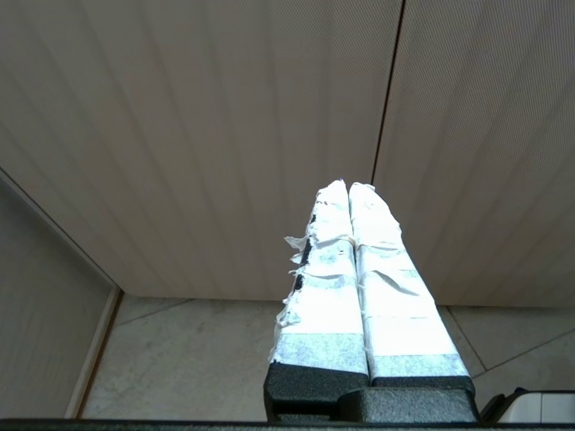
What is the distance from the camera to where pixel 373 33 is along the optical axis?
0.933 ft

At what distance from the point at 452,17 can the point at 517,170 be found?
0.20 metres

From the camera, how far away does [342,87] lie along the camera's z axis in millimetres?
325

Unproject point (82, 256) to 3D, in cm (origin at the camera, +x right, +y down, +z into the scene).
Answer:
(-32.0, 6.5, 62.9)

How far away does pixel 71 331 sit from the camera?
2.134 ft

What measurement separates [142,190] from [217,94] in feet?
0.59

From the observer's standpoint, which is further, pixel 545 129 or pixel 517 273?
pixel 517 273

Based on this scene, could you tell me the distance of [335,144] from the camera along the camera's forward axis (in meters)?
0.38

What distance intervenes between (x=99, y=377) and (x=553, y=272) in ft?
2.54

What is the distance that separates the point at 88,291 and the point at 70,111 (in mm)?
418

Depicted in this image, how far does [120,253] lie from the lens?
1.965 ft

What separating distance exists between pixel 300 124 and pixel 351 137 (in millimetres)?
51

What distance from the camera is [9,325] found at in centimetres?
52.7

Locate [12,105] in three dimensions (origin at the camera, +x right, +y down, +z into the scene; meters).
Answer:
(-0.250, -0.101, 0.372)

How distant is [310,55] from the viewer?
0.30 metres

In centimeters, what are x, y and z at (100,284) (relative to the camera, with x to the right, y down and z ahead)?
(-33.7, 12.6, 72.5)

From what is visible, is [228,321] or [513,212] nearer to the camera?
[513,212]

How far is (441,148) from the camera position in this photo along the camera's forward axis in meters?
0.37

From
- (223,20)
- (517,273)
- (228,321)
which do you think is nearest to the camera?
(223,20)

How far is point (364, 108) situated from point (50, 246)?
0.51 meters

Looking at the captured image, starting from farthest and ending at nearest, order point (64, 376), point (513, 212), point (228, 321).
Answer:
point (228, 321), point (64, 376), point (513, 212)

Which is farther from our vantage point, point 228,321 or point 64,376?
point 228,321

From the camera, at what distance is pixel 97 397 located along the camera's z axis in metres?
0.68
